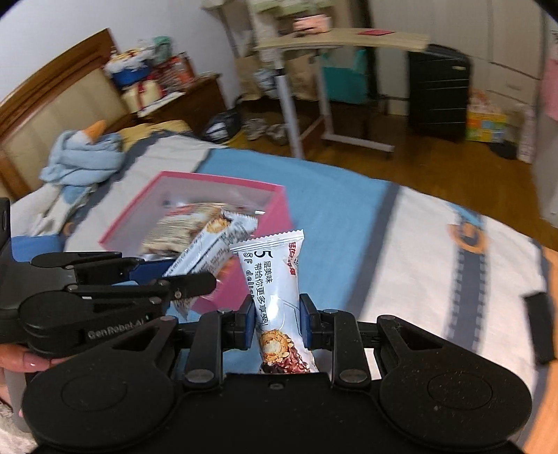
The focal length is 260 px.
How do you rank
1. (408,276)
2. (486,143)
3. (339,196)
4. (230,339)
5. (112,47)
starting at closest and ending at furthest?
(230,339)
(408,276)
(339,196)
(112,47)
(486,143)

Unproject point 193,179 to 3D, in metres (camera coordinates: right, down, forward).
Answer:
(-0.157, -0.119, 0.471)

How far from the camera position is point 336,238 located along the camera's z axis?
1.408 feet

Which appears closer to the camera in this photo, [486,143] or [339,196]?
[339,196]

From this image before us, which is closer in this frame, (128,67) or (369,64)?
(128,67)

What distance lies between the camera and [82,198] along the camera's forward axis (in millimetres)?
773

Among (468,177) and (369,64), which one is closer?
(468,177)

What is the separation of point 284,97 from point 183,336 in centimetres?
102.3

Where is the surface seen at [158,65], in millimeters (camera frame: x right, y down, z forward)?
(-650, -973, 1088)

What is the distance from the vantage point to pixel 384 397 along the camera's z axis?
47 mm

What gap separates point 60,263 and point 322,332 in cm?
18.8

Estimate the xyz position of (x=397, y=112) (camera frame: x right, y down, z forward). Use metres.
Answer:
(0.800, -0.845, 1.423)

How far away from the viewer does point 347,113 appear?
1470 mm

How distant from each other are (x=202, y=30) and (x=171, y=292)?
1854 mm

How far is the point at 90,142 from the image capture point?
0.787m

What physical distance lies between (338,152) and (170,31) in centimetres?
128.4

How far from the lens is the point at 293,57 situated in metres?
1.236

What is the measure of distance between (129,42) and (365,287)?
5.336ft

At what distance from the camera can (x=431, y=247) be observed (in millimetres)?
374

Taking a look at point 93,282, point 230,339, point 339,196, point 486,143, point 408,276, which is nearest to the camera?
point 230,339

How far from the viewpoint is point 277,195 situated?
1.235 feet

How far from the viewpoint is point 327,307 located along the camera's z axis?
360 mm

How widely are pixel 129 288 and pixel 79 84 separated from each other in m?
1.347
